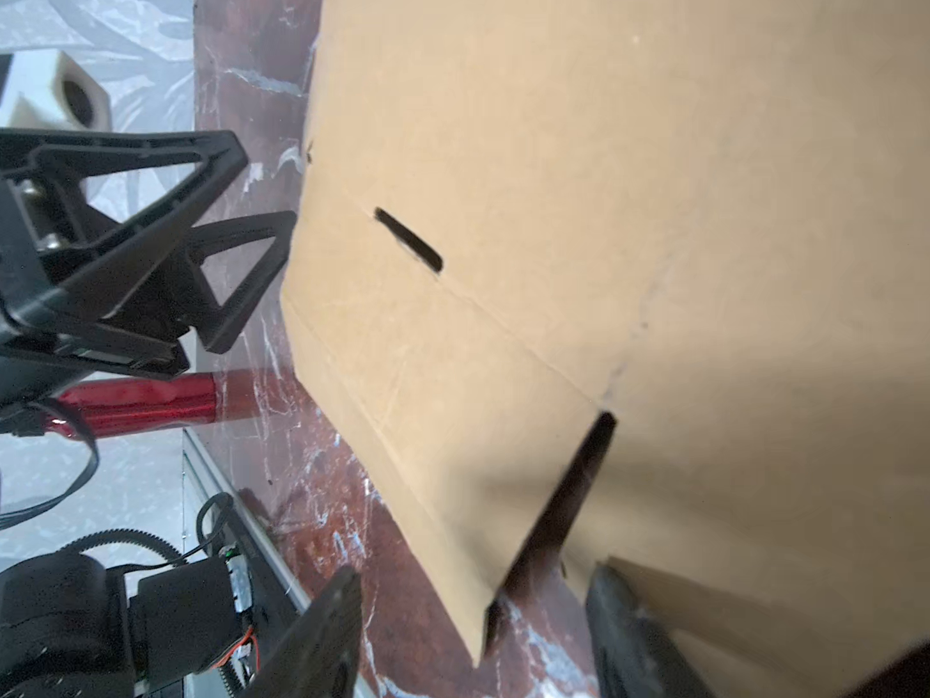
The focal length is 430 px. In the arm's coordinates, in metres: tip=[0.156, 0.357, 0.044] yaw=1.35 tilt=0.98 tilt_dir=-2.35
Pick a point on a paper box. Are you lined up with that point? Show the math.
Paper box: pixel (667, 219)
Where the gripper would land if lowered straight down: (552, 544)
Offset right in the picture ≈ 0.034 m
Offset up in the picture ≈ 0.071 m
Picture right, in the arm's axes = (cos(yaw), sin(yaw)) = (cos(1.35), sin(1.35)) = (0.219, 0.976)
Picture up, in the arm's axes = (-sin(yaw), cos(yaw)) = (-0.976, 0.219)
Move = offset right · picture right + offset up · picture up = 0.034 · (0.219, 0.976) + 0.071 · (-0.976, 0.219) = (-0.062, 0.049) m
Target = tip + move = (0.156, 0.357) + (-0.062, 0.049) = (0.094, 0.406) m
Distance to move = √((-0.062)² + 0.049²) = 0.079 m
Lined up (within 0.02 m)? 0.079 ≥ 0.02, so no
